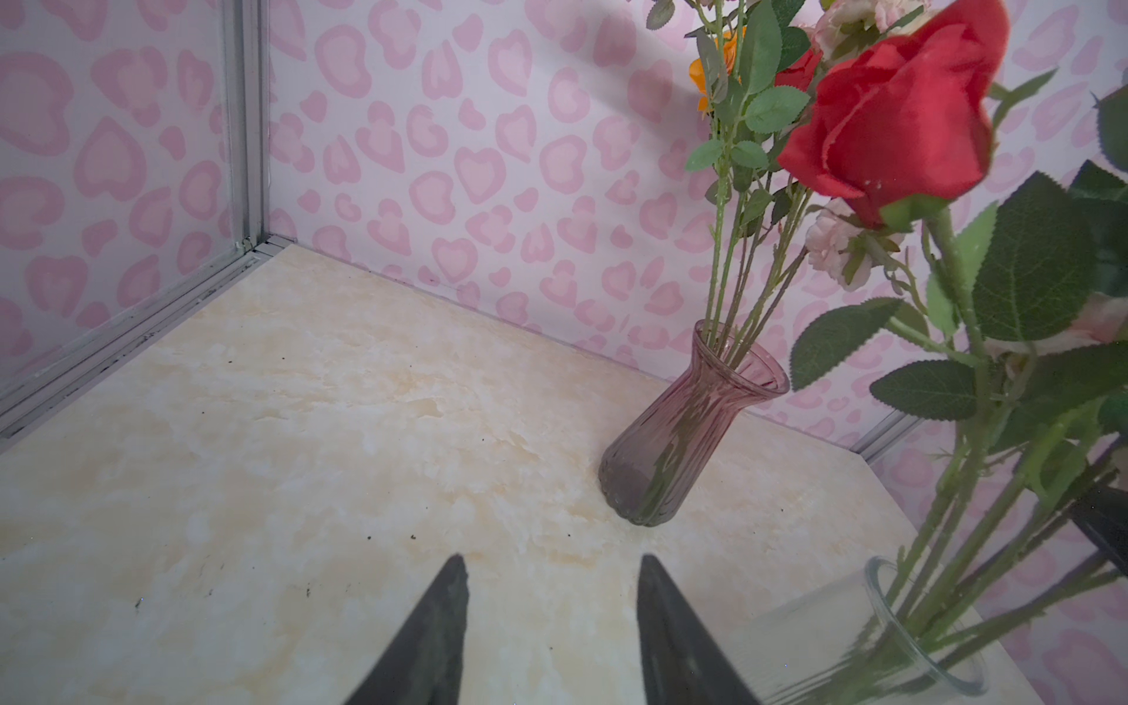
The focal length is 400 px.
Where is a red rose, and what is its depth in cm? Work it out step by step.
Pixel: (895, 138)
Endpoints: (871, 48), (953, 198)
Apparent span = √((953 − 871)² + (198 − 48)²) = 171 px
True span ≈ 5.3 cm
Depth = focal length × true span ÷ apparent span = 400 × 5.3 ÷ 171 = 12.4 cm
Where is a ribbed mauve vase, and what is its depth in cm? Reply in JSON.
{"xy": [655, 459], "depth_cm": 41.9}
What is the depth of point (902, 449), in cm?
78.3
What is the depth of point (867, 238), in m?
0.162
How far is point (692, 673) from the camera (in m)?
0.061
